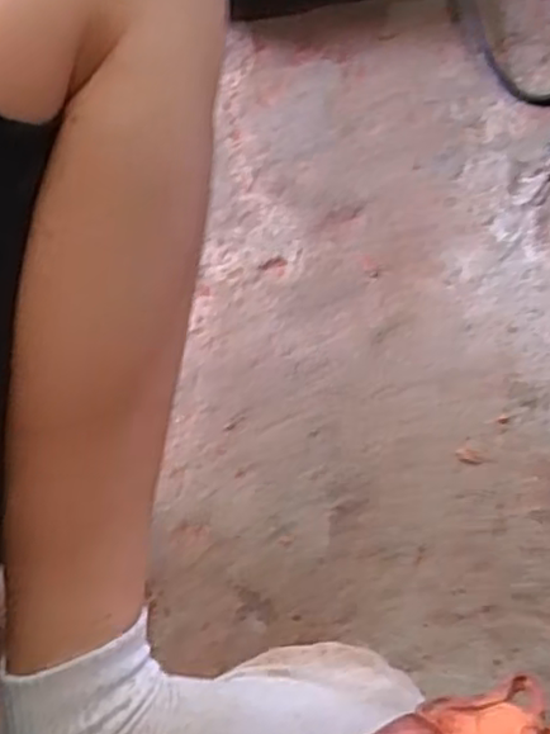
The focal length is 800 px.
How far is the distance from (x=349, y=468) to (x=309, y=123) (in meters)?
0.24

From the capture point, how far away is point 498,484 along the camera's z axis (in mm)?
469

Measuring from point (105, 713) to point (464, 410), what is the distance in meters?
0.26

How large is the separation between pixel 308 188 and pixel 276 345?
0.372 ft

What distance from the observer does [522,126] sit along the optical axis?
21.56 inches

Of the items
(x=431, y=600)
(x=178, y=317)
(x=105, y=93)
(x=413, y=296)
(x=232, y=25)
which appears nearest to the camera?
(x=105, y=93)

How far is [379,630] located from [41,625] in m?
0.19

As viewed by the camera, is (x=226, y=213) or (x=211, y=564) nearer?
(x=211, y=564)

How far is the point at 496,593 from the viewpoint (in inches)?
17.70

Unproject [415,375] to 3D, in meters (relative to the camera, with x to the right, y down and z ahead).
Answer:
(0.088, 0.006, 0.498)

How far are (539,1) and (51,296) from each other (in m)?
0.45

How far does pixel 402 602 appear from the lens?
0.46 metres

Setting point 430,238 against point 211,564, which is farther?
point 430,238

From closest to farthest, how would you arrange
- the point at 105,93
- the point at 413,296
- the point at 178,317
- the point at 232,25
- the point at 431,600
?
the point at 105,93
the point at 178,317
the point at 431,600
the point at 413,296
the point at 232,25

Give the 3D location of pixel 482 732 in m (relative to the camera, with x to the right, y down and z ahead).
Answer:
(0.086, 0.151, 0.322)

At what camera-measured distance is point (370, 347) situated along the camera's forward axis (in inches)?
19.88

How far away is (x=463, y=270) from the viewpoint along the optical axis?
518 millimetres

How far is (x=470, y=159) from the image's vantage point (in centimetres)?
53.9

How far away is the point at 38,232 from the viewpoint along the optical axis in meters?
0.30

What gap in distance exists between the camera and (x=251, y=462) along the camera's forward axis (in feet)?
1.60

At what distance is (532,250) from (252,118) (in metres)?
0.21

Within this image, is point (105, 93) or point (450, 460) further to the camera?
point (450, 460)

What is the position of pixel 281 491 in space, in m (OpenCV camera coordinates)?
(0.005, 0.075, 0.482)
